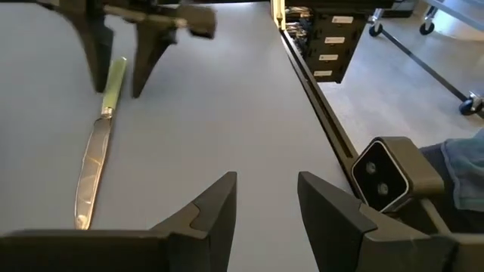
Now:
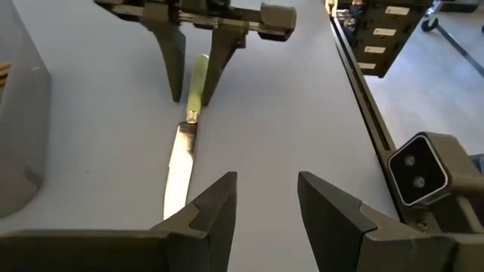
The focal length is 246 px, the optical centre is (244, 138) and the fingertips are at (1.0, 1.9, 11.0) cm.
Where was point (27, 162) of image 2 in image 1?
out of view
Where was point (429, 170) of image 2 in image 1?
[390, 176]
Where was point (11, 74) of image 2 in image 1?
out of view
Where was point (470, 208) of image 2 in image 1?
[434, 211]
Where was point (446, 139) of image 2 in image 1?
[401, 142]
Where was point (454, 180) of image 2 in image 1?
[414, 185]
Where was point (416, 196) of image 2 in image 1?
[382, 203]
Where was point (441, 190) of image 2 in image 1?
[404, 195]
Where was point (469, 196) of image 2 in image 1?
[431, 198]
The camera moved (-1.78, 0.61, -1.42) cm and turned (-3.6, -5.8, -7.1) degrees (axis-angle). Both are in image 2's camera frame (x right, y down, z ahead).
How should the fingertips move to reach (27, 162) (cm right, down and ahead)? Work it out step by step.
In image 1: out of view, so can't triangulate
Depth ≈ 17.7 cm
Right of the camera ≈ -15.8 cm
Down from the camera ≈ 1.7 cm
From the fingertips = (right, down, depth) - fingertips = (-15.8, 1.7, 17.7) - (1.0, 1.9, 11.0) = (-16.8, -0.2, 6.7) cm
Between the fingers? no
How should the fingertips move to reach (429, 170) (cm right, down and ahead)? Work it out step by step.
In image 1: (390, 176)
Lens distortion: small
Without the rotation = (390, 176) rotated by (3.6, 5.8, 7.1) degrees = (419, 183)
Shift in y = 183 - 170 = 13 px
Pixels from centre = 183 - 138 = 45 px
Depth = (focal length * move down - pixels from centre * move ahead) / shift = (246 * 0.61 - 45 * (-1.42)) / 13 = (150.06 - (-63.9)) / 13 = 213.96 / 13 = 16.5 cm
Right of the camera ≈ 12.6 cm
Down from the camera ≈ 2.2 cm
From the fingertips = (right, down, depth) - fingertips = (12.6, 2.2, 16.5) - (1.0, 1.9, 11.0) = (11.6, 0.3, 5.5) cm
Between the fingers? no
